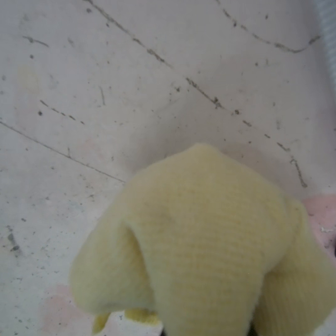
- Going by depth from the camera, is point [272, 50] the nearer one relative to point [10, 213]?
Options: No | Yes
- Yes
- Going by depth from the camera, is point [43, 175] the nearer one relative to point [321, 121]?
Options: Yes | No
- No
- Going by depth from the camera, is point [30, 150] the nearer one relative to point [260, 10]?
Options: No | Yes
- No
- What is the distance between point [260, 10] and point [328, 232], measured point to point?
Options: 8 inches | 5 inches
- 5 inches
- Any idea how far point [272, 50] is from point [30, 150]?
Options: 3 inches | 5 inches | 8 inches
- 5 inches
